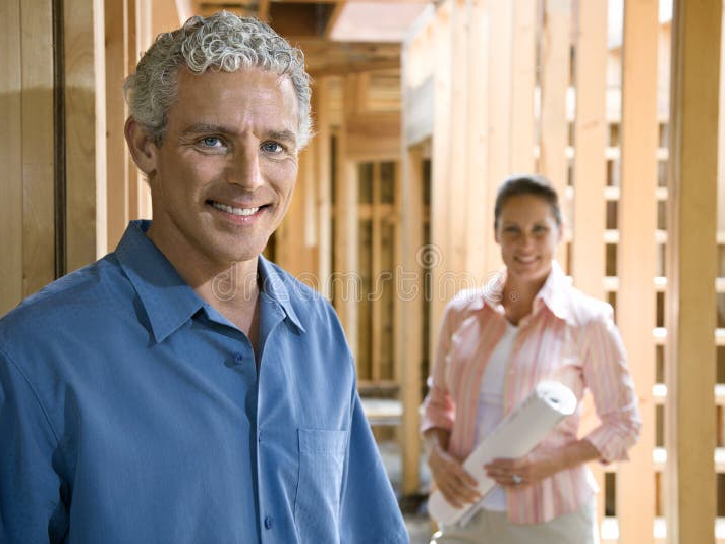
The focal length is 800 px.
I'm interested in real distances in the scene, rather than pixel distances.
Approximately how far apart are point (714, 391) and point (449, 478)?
0.75m

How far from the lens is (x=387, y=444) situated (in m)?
6.96

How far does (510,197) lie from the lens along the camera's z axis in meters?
2.46

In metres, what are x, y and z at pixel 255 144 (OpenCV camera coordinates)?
(-0.15, -0.18, 1.14)

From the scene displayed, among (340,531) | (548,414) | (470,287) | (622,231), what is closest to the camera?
(340,531)

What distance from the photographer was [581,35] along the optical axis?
116 inches

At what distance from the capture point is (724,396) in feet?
10.3

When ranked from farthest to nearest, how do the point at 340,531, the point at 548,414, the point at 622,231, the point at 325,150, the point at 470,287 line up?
the point at 325,150 → the point at 470,287 → the point at 622,231 → the point at 548,414 → the point at 340,531

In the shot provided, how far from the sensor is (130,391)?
103cm

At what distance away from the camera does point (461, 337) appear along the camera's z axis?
247 cm

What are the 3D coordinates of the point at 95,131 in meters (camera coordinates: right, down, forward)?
(-0.50, -0.26, 1.51)

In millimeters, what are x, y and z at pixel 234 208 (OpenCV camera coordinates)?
(-182, -90, 1138)

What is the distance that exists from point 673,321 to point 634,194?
2.20ft

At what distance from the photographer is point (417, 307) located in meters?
5.40

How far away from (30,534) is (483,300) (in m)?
1.71

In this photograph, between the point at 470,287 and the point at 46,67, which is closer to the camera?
the point at 46,67

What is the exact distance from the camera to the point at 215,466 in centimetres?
107

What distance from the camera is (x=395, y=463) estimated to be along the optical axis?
624cm

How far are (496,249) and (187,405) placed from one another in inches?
114

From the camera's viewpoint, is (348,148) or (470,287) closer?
(470,287)

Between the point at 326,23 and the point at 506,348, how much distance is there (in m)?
3.11

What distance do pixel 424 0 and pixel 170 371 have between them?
3.77 metres

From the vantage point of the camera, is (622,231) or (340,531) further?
(622,231)
